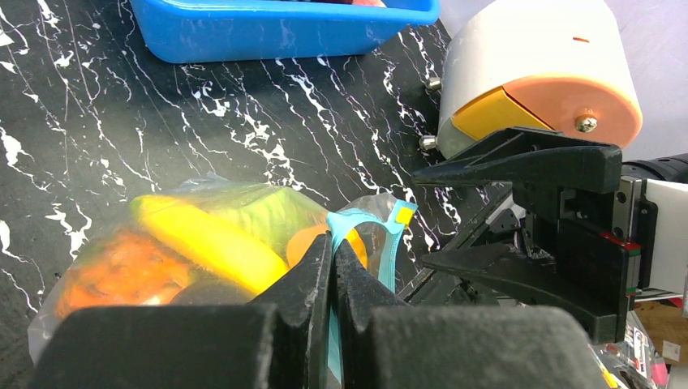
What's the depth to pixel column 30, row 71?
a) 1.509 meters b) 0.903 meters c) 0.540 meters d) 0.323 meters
d
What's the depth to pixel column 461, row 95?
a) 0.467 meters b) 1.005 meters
a
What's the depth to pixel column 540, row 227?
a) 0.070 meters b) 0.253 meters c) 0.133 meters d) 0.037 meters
b
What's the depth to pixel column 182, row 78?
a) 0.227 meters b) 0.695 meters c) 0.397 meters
c
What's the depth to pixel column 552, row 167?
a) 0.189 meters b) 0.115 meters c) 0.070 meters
a
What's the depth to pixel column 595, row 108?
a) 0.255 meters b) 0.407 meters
b
